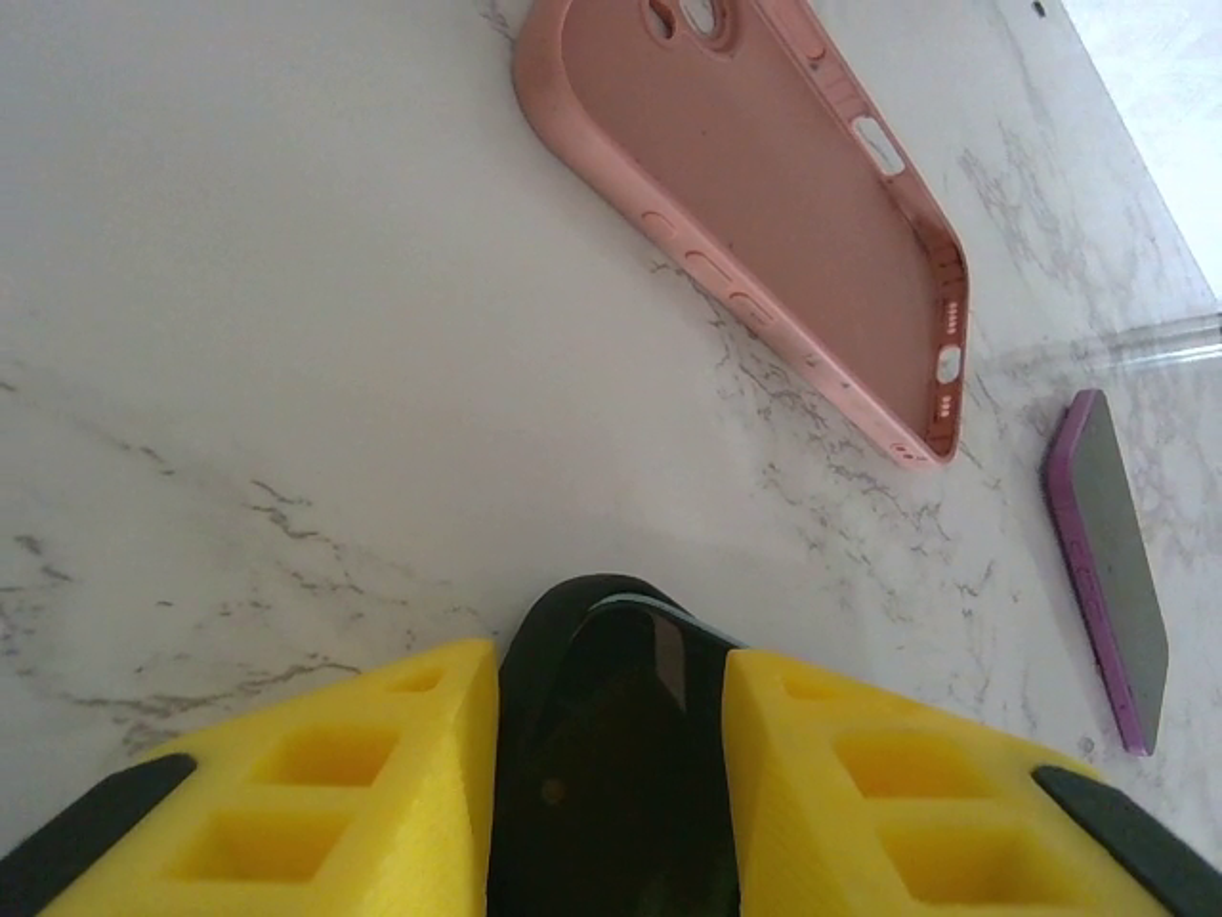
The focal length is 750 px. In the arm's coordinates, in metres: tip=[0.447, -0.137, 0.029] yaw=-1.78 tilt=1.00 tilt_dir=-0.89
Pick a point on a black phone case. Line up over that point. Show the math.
Black phone case: at (545, 669)
Spot straight below the gripper: (545, 679)
Offset right in the image ≈ 0.001 m
Offset up in the image ≈ 0.002 m
Image right, in the arm's axes = (cos(yaw), sin(yaw)) = (cos(-1.78), sin(-1.78)) = (-0.208, -0.978)
Image up, in the arm's axes = (-sin(yaw), cos(yaw)) = (0.978, -0.208)
Move = offset right · image right + offset up · image up = 0.001 · (-0.208, -0.978) + 0.002 · (0.978, -0.208) = (0.002, -0.001) m
Goal = tip + move = (0.447, -0.137) + (0.002, -0.001) = (0.449, -0.138) m
Length of the move = √(0.002² + (-0.001)²) = 0.002 m
Lined up to begin with (within 0.02 m)? 0.002 < 0.02, so yes
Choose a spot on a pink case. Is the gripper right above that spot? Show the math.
Pink case: at (764, 191)
Spot straight below the gripper: (545, 679)
Offset right in the image ≈ 0.057 m
Offset up in the image ≈ 0.099 m
Image right, in the arm's axes = (cos(yaw), sin(yaw)) = (cos(-1.78), sin(-1.78)) = (-0.208, -0.978)
Image up, in the arm's axes = (-sin(yaw), cos(yaw)) = (0.978, -0.208)
Move = offset right · image right + offset up · image up = 0.057 · (-0.208, -0.978) + 0.099 · (0.978, -0.208) = (0.085, -0.076) m
Goal = tip + move = (0.447, -0.137) + (0.085, -0.076) = (0.532, -0.213) m
Length of the move = √(0.085² + (-0.076)²) = 0.114 m
Lined up (within 0.02 m)? 0.114 ≥ 0.02, so no
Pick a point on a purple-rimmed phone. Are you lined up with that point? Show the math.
Purple-rimmed phone: at (1117, 574)
Spot straight below the gripper: (545, 679)
Offset right in the image ≈ 0.284 m
Offset up in the image ≈ 0.025 m
Image right, in the arm's axes = (cos(yaw), sin(yaw)) = (cos(-1.78), sin(-1.78)) = (-0.208, -0.978)
Image up, in the arm's axes = (-sin(yaw), cos(yaw)) = (0.978, -0.208)
Move = offset right · image right + offset up · image up = 0.284 · (-0.208, -0.978) + 0.025 · (0.978, -0.208) = (-0.035, -0.283) m
Goal = tip + move = (0.447, -0.137) + (-0.035, -0.283) = (0.412, -0.420) m
Length of the move = √((-0.035)² + (-0.283)²) = 0.285 m
Lined up (within 0.02 m)? 0.285 ≥ 0.02, so no
